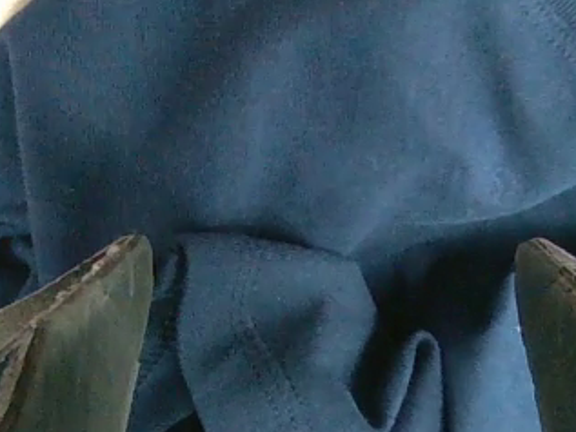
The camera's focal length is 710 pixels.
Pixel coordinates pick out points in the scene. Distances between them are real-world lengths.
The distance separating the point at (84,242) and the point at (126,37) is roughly 2.0 inches.
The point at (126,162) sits 6.8 inches from the camera.
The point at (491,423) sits 7.6 inches from the camera.
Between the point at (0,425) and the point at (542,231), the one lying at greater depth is the point at (542,231).
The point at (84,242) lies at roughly 6.9 inches from the camera.
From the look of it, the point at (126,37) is 6.6 inches from the camera.
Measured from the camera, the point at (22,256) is 7.5 inches away.
